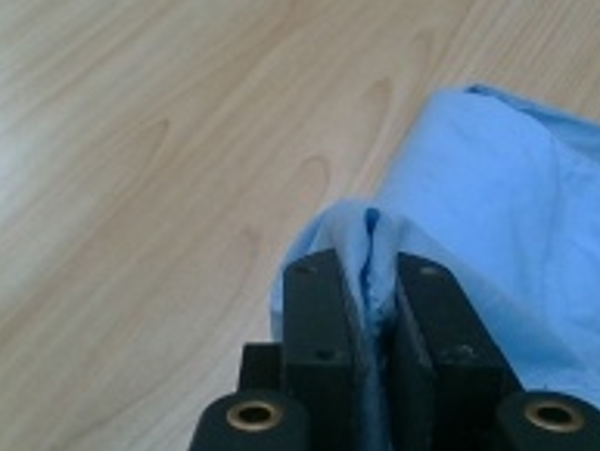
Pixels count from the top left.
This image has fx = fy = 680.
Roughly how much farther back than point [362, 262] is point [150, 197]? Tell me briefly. In this image, point [150, 197] is behind point [362, 262] by roughly 0.147m.
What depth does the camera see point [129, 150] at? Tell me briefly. Measured from the camera, point [129, 150] is 0.266m away.
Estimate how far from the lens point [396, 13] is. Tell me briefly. Point [396, 13] appears at a camera distance of 0.310m.
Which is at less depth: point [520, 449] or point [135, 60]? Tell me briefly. Comparing how far point [520, 449] and point [135, 60] are from the camera, the nearer is point [520, 449].
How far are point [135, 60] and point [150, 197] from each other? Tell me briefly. Measured in 3D, the distance from point [135, 60] to point [150, 197] is 0.077m.
